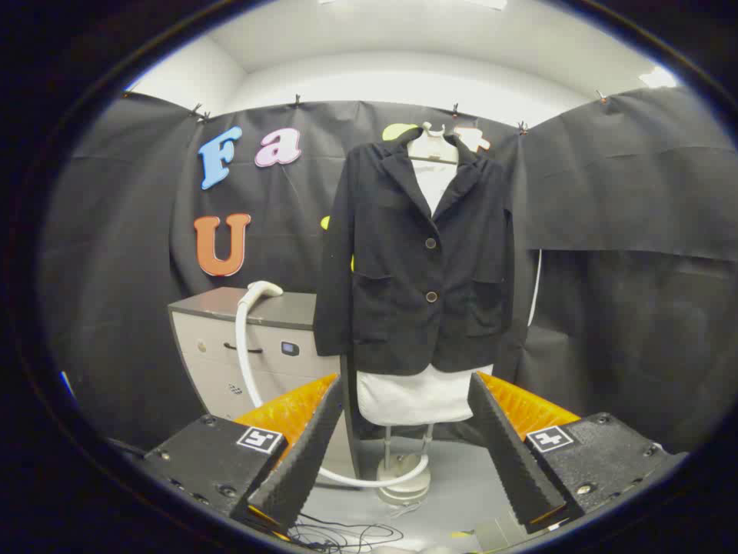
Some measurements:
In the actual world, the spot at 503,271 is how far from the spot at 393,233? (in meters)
0.276 m
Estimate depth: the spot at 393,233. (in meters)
0.502 m
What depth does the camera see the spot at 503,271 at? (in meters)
0.526 m
